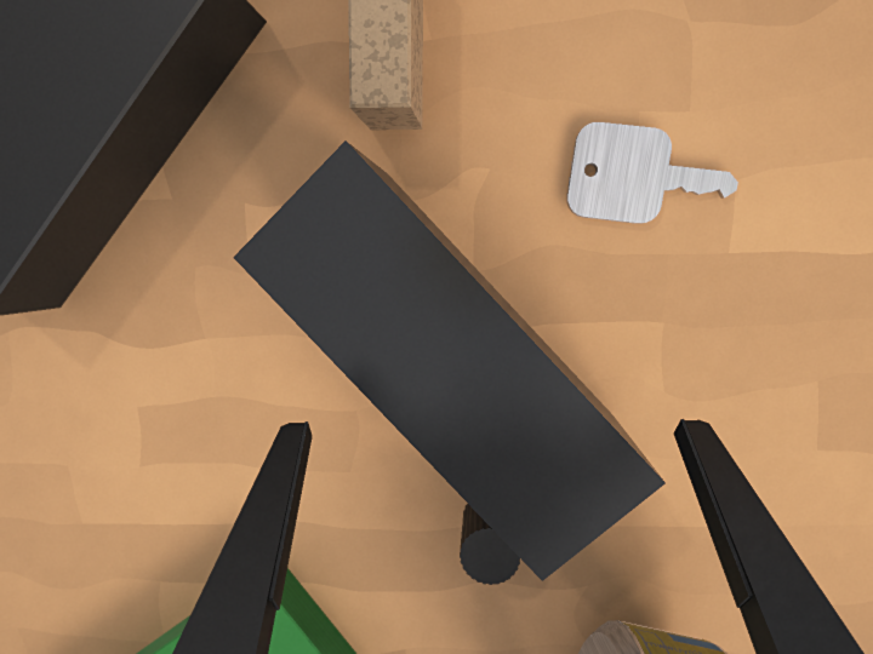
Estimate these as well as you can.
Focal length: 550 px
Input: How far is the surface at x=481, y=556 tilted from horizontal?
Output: 0°
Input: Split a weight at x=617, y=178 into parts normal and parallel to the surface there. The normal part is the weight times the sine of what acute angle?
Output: 90°
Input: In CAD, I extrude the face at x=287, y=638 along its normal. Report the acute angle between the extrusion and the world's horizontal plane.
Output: 90°
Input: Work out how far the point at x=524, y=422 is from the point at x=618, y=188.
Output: 81 mm
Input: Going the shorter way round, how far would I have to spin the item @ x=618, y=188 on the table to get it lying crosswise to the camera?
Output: 7°
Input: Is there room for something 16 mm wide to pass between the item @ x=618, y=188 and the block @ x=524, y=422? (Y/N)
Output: Y
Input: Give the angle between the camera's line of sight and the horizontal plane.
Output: 81°
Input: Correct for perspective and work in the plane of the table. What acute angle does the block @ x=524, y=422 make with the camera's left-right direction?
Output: 47°
